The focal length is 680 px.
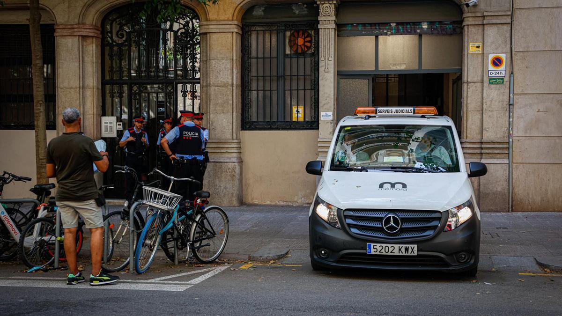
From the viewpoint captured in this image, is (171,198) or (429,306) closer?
(429,306)

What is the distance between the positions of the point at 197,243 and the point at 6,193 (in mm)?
8479

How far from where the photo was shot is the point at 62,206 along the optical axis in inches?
281

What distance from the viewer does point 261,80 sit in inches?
573

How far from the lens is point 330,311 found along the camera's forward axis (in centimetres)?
583

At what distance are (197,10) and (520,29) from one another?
6.49 m

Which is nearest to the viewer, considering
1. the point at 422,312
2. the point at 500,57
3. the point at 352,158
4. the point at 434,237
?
the point at 422,312

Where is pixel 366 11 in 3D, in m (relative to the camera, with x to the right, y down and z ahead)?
(1.77, -3.01, 14.05)

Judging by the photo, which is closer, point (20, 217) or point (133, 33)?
point (20, 217)

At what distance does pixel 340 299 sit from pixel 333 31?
843 cm

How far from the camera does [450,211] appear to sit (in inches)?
276

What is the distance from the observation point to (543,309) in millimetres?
5980

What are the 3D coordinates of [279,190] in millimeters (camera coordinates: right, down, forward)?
(-34, 690, 14336)

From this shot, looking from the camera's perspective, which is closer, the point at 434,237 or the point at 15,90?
the point at 434,237

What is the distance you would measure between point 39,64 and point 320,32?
5.87 meters

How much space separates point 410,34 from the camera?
45.8ft

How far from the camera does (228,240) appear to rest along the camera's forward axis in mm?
9992

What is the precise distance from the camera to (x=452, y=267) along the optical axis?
701 cm

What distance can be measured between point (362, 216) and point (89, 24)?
9.62 meters

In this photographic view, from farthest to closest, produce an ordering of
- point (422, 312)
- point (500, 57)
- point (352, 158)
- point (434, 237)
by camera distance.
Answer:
point (500, 57)
point (352, 158)
point (434, 237)
point (422, 312)

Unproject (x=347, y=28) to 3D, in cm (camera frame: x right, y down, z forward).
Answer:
(138, -270, 1420)

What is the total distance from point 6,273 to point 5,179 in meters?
1.60

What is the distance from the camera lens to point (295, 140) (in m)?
14.2
